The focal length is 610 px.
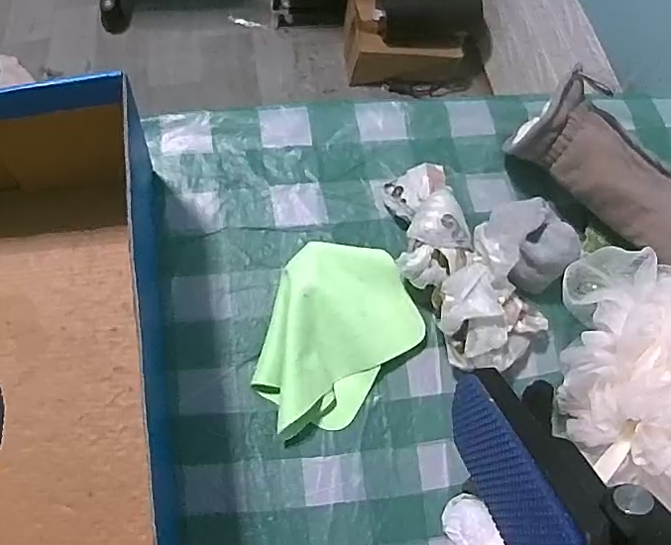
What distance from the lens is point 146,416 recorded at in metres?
0.24

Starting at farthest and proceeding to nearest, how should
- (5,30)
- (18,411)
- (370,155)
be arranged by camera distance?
(5,30), (370,155), (18,411)

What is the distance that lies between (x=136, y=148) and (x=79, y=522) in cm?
22.3

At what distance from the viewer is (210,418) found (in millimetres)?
353

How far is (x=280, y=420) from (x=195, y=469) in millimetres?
59

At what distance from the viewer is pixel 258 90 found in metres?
1.27

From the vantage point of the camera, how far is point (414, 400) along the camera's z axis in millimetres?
373

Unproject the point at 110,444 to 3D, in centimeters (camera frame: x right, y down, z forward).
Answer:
(-12.9, 10.5, 33.4)

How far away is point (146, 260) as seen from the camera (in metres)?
0.32

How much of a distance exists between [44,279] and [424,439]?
26.1cm

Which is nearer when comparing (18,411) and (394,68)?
(18,411)

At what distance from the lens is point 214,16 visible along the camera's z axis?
132.6 cm

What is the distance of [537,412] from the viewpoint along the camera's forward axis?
0.34 meters

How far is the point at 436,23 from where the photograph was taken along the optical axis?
46.60 inches

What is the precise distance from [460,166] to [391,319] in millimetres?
135

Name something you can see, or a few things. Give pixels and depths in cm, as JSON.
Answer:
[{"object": "empty blue cardboard box", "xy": [145, 329], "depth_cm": 27.5}, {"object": "green checked table", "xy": [328, 527], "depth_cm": 34.0}, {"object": "lime green cloth", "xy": [338, 329], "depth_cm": 35.2}, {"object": "grey sock", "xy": [541, 245], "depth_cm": 37.0}, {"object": "grey mitt", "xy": [625, 180], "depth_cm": 37.8}, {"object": "small cardboard box", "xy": [396, 65], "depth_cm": 125.6}]

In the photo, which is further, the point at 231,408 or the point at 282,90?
the point at 282,90

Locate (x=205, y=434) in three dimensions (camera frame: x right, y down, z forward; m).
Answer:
(-0.074, 0.098, 0.349)
